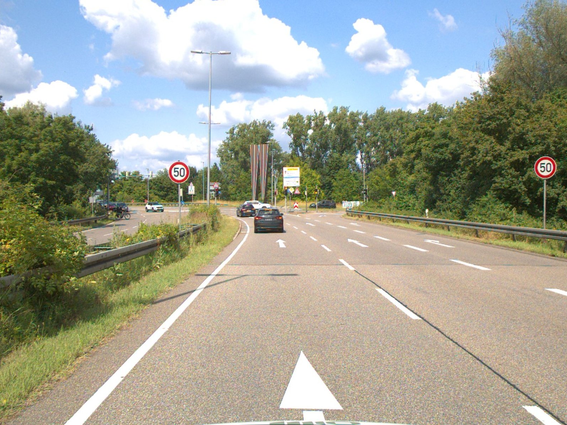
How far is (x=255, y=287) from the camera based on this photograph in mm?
11082

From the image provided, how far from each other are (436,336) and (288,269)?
7.48m

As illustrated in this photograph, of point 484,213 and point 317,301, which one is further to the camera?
point 484,213

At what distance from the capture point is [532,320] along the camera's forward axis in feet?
26.0

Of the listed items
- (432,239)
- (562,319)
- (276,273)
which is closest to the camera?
(562,319)

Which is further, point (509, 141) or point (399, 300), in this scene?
point (509, 141)

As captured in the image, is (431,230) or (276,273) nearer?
(276,273)

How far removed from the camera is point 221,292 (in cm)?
1050

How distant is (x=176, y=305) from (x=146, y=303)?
19.8 inches

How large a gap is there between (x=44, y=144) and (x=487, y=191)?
3328cm

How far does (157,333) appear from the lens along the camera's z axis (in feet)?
22.6

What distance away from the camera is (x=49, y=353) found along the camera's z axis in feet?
18.1

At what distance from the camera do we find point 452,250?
20.0 meters

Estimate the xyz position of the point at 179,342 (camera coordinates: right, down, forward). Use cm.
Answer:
(-118, 141, 649)

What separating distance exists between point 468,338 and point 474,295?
373 centimetres

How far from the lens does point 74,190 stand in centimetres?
6064

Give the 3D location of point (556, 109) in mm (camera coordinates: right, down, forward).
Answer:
(17354, -6222, 36239)

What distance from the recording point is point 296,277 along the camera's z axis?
12613mm

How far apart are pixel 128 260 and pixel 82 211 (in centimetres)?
4693

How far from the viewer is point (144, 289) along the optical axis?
966 centimetres

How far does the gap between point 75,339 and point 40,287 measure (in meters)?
0.82

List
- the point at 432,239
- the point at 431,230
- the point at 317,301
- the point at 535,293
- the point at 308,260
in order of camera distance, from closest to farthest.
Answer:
1. the point at 317,301
2. the point at 535,293
3. the point at 308,260
4. the point at 432,239
5. the point at 431,230

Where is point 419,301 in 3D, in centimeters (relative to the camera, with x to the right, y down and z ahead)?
(224, 141, 945)
